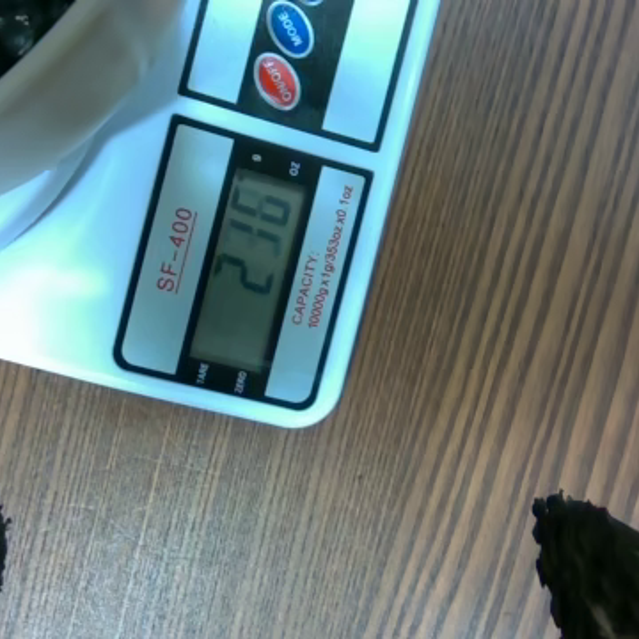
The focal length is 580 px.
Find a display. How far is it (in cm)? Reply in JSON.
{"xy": [245, 274], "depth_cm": 15.4}
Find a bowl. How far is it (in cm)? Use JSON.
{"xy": [38, 114], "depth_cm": 7.7}
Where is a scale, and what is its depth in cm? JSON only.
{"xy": [155, 276], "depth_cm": 15.2}
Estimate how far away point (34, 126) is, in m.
0.080
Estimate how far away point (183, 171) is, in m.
0.151
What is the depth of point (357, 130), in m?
0.155
